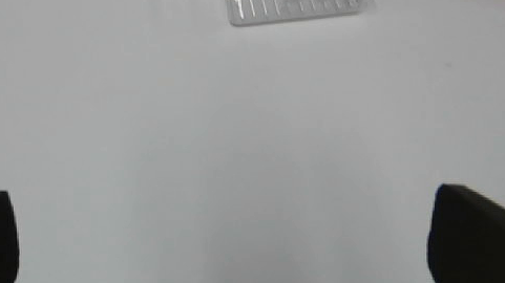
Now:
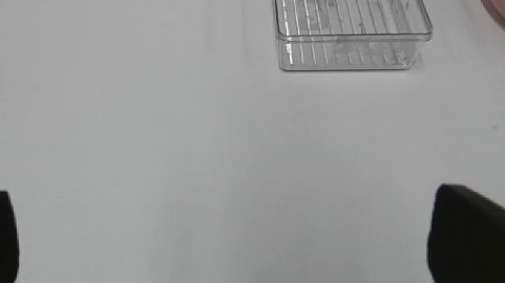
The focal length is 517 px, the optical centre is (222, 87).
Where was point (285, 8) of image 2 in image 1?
out of view
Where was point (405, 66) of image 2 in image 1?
[357, 9]
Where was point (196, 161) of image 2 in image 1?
[153, 132]
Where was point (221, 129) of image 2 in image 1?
[175, 95]
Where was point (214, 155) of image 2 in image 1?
[171, 124]
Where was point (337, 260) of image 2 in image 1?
[304, 216]
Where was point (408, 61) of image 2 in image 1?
[360, 3]
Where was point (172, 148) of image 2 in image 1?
[126, 121]
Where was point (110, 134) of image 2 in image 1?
[59, 113]
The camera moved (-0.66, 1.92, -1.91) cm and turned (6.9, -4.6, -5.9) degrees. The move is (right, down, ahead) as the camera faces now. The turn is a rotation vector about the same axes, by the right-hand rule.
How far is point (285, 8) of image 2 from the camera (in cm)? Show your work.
In image 1: out of view, so can't triangulate
Estimated depth: about 53.4 cm
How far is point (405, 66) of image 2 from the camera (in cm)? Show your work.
In image 1: (357, 9)
Lens distortion: small
With the camera's turn undone = (357, 9) rotated by (-6.9, 4.6, 5.9) degrees = (405, 87)
Parallax in y = 87 - 66 = 21 px
Pixels from centre = 87 - 87 = 0 px
Depth = (focal length * move down - pixels from centre * move ahead) / parallax = (517 * 1.92 - 0 * (-1.91)) / 21 = (992.64 - 0) / 21 = 992.64 / 21 = 47.3 cm
